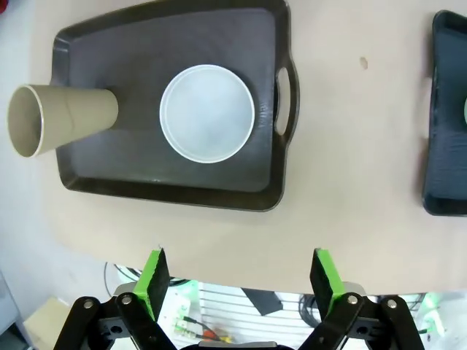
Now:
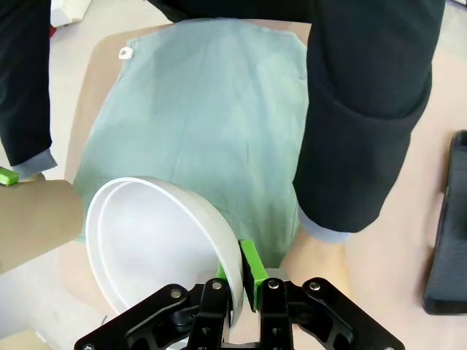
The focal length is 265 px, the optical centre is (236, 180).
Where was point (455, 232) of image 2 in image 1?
[451, 123]
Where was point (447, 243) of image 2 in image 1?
[443, 134]
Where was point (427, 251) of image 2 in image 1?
[421, 143]
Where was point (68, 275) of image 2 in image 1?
[59, 230]
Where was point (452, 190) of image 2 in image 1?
[440, 75]
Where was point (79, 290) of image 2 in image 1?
[72, 241]
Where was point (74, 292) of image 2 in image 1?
[69, 245]
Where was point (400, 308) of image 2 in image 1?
[399, 208]
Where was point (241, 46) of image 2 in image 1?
out of view
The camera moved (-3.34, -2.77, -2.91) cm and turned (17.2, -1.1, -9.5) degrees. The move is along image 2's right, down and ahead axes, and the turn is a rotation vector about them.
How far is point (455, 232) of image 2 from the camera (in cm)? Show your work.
Match in image 1: (451, 123)
Lens distortion: too large to triangulate
Depth by eye: about 30.8 cm
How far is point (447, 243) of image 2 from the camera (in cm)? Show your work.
Match in image 1: (443, 134)
Lens distortion: too large to triangulate
Depth by eye: about 31.1 cm
